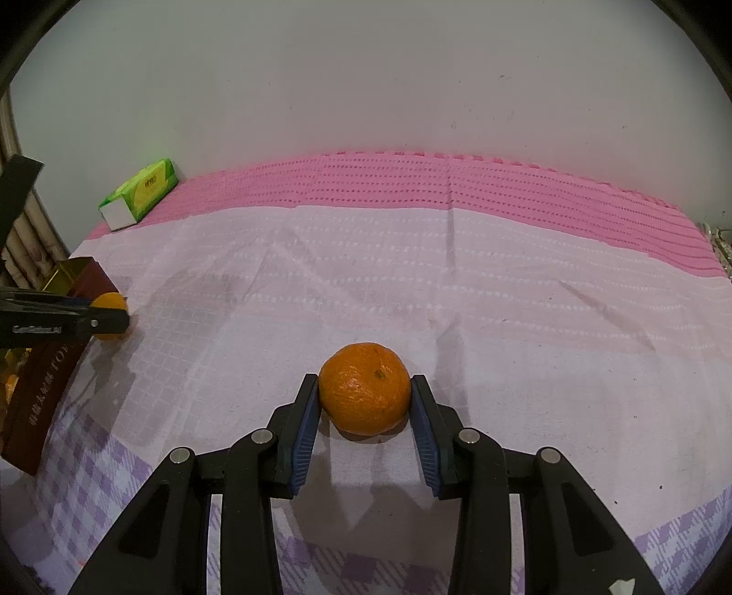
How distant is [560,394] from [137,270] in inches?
14.90

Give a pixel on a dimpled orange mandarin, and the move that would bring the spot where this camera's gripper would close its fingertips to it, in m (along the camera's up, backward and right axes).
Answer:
[365, 395], offset (0.005, 0.029, -0.001)

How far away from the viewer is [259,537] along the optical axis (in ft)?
0.137

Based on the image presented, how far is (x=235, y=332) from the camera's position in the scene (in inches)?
6.53

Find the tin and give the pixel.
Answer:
[41,389]

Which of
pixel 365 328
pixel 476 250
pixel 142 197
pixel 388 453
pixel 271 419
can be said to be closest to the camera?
pixel 271 419

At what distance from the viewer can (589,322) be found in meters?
0.143

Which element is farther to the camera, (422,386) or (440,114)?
(440,114)

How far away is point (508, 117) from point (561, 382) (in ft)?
1.068

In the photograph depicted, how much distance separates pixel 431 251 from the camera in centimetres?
19.9

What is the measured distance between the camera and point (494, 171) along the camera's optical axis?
283mm

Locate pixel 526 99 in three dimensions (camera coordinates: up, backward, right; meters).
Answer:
(0.264, -0.234, 0.203)

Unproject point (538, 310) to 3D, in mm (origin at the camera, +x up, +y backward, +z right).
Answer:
(0, -154, 109)

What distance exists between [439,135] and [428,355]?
0.304 metres

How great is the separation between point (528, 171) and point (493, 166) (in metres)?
0.047

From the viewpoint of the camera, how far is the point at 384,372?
0.349 feet

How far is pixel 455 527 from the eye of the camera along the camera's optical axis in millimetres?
86

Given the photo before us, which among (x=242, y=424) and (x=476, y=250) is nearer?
(x=242, y=424)

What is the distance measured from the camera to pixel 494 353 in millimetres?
139
